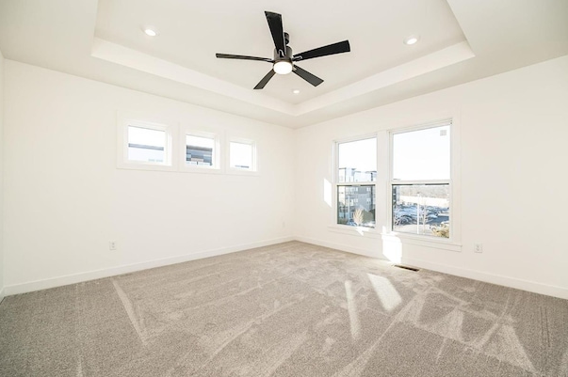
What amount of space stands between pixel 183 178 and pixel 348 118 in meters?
3.20

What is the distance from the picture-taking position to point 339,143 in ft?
16.6

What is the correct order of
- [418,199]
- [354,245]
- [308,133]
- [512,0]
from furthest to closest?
[308,133] > [354,245] > [418,199] > [512,0]

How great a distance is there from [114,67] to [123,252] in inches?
94.8

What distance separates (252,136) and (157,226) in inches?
95.3

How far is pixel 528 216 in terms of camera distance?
2.89 m

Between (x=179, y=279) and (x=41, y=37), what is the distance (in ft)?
9.56

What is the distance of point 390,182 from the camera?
13.7 feet

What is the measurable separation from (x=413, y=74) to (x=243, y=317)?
3.47 meters

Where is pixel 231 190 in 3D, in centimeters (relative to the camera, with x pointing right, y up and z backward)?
(-100, -4, -464)

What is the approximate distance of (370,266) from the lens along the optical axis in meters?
3.74

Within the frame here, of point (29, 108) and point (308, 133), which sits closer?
point (29, 108)

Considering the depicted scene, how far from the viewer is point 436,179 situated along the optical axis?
3.67 metres

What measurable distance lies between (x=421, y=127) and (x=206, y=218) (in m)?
3.82

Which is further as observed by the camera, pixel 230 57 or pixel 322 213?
pixel 322 213

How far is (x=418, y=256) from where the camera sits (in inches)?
148

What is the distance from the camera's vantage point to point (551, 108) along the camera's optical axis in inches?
109

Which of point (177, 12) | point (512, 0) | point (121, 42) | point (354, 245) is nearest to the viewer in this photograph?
point (512, 0)

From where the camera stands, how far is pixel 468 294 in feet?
8.97

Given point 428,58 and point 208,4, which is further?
point 428,58

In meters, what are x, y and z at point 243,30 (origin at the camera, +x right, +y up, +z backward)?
(-0.43, 1.67, -2.62)

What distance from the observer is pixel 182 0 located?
2.21 meters

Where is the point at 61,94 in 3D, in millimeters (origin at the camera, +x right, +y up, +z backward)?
(-2745, 1161, -3023)
